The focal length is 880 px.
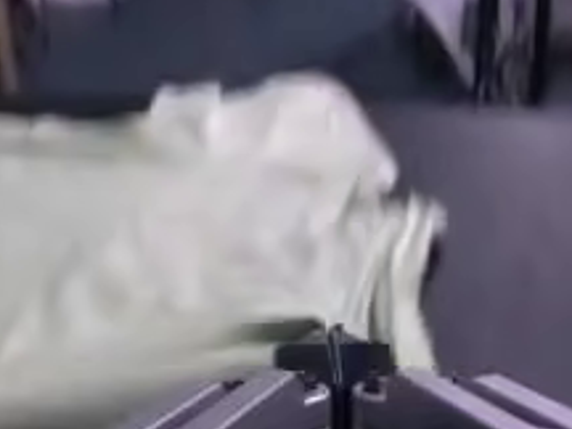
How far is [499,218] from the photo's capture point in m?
0.520

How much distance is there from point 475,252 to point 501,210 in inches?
2.27

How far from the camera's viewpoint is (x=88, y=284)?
44.5 centimetres

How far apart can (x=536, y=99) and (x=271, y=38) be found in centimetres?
190.8

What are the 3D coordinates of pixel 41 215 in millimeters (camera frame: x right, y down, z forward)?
(-145, 0, 518)

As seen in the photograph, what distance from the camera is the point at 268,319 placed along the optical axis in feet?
1.335

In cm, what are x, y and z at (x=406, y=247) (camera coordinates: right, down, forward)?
(6.5, 1.7, 47.2)

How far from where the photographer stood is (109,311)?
42.3 centimetres

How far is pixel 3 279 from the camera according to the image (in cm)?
45.0

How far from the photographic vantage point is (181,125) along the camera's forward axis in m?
0.644

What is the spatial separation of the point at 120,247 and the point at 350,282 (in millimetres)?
128

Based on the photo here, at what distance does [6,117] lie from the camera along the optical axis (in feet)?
2.270

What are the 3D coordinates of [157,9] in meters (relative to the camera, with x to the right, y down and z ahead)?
(-0.679, -1.088, 4.552)

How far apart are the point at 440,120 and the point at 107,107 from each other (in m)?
0.268

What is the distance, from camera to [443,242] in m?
0.495

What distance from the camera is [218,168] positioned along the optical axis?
1.905 feet
